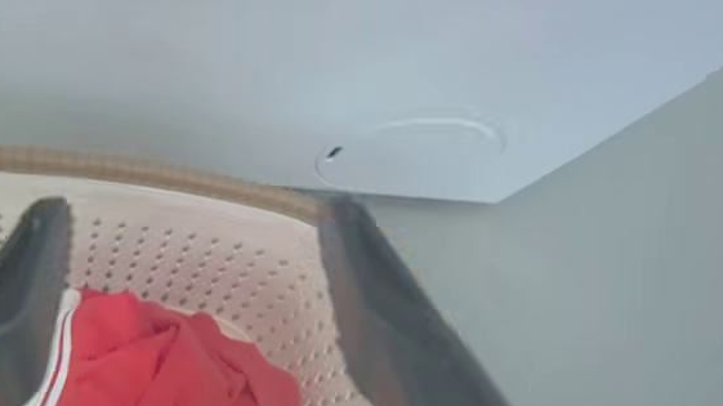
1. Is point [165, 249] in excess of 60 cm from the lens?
No.
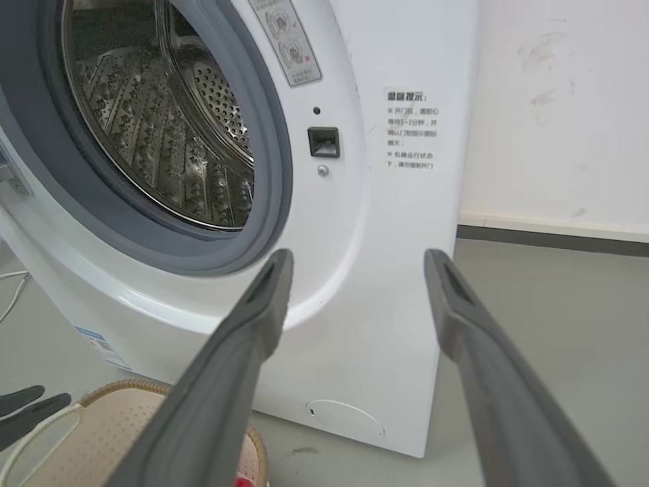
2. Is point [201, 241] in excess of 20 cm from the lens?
Yes.
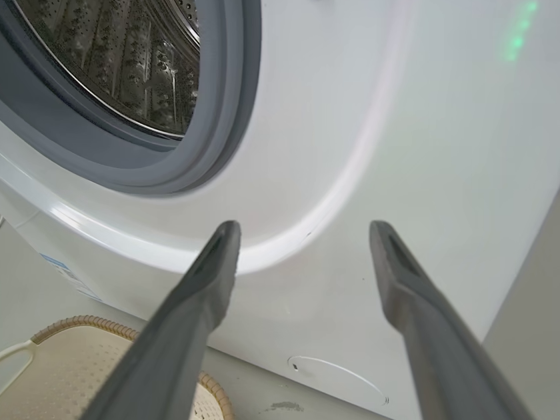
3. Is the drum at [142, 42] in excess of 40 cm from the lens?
Yes.
